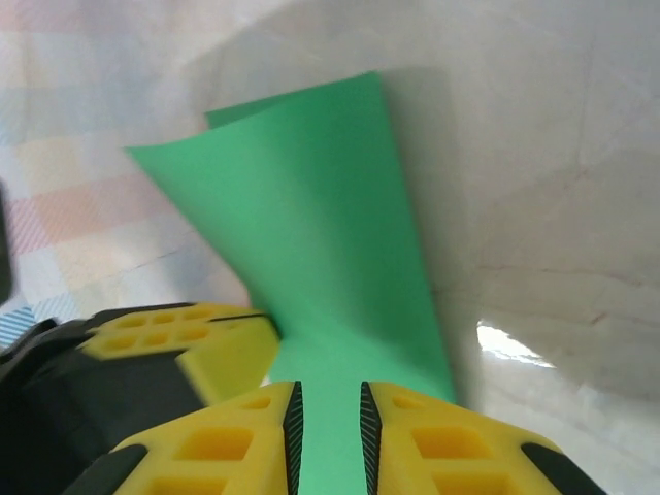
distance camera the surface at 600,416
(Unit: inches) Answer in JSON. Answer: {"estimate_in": 3.4}
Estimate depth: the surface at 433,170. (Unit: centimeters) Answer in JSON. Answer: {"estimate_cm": 9.3}
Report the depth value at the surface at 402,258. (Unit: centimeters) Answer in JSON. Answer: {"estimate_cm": 10.6}
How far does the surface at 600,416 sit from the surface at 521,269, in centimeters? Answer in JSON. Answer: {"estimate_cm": 3.6}
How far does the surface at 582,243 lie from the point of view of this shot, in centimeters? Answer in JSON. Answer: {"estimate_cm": 7.7}
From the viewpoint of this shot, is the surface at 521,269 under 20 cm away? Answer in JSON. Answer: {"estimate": true}
